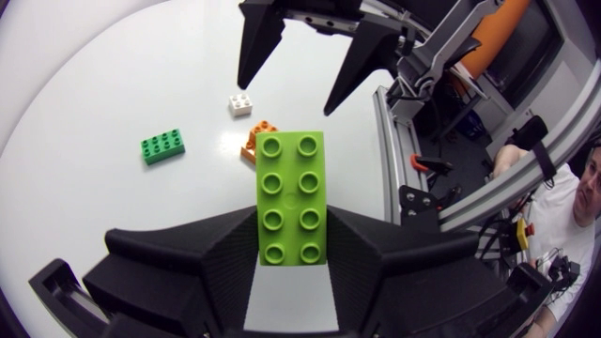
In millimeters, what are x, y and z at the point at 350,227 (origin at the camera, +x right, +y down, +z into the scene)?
(19, 24, 63)

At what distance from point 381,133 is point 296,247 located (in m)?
0.370

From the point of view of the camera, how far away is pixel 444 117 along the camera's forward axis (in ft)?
5.154

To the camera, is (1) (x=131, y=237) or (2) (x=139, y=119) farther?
(2) (x=139, y=119)

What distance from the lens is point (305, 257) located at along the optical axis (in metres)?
0.093

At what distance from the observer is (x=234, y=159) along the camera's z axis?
0.988 feet

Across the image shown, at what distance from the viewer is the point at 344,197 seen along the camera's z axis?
31.3 cm

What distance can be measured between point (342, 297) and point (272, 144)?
0.073m

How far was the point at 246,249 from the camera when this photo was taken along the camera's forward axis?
7.7 cm

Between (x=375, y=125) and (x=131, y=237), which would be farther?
(x=375, y=125)

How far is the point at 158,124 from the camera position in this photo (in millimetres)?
296

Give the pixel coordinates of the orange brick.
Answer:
(254, 139)

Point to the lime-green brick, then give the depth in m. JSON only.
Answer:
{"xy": [292, 196], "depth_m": 0.096}

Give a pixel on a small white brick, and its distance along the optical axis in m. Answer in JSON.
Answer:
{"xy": [240, 104], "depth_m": 0.336}

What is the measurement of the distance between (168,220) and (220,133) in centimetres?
15.2

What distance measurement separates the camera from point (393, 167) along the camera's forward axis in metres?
0.328

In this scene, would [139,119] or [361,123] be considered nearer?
[139,119]

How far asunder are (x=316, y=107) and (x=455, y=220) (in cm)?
31.4

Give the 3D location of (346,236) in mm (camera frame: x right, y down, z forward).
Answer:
(18, 27, 65)

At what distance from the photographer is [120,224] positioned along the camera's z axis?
7.89 inches
